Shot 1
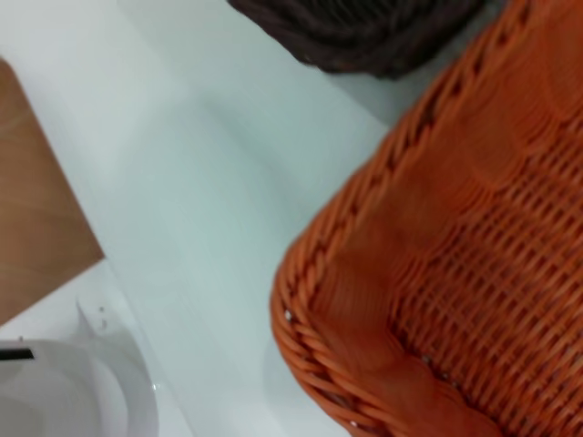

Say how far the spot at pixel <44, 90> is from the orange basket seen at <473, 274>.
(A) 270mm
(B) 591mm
(A) 270mm

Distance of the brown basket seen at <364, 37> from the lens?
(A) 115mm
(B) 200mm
(B) 200mm

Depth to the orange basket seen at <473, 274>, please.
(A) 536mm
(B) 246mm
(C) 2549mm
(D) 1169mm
(B) 246mm

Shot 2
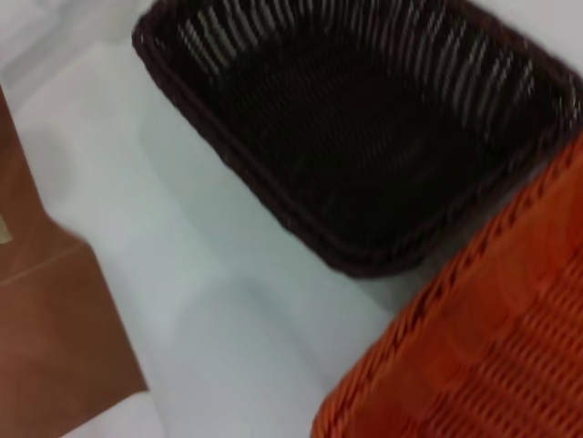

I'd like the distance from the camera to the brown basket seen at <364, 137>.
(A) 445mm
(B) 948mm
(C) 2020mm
(A) 445mm

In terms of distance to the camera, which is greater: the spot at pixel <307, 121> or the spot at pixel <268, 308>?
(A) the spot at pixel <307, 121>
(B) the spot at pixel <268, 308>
(A) the spot at pixel <307, 121>

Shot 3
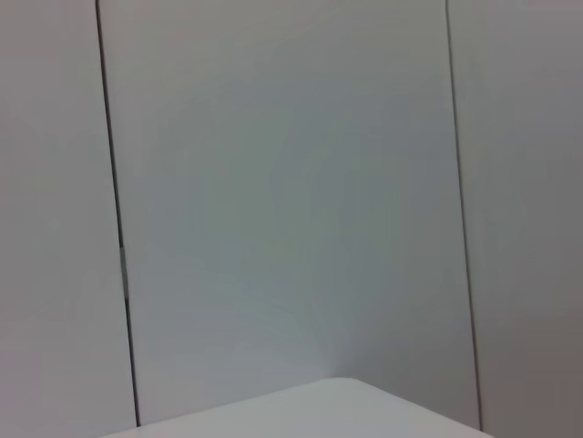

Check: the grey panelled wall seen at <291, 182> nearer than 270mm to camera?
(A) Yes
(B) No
(B) No

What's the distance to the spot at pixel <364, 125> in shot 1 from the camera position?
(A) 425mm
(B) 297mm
(B) 297mm

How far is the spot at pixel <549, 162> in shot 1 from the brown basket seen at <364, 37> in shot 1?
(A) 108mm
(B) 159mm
(A) 108mm

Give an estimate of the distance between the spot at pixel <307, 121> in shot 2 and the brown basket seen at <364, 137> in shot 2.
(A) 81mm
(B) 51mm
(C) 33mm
(B) 51mm

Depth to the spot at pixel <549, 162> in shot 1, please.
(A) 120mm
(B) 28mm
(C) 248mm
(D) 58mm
(C) 248mm

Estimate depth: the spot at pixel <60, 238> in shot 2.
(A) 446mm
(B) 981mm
(A) 446mm

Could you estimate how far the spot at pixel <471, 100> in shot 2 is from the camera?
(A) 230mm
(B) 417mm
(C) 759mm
(B) 417mm

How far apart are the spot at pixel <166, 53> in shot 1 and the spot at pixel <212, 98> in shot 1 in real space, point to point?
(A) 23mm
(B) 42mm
(B) 42mm

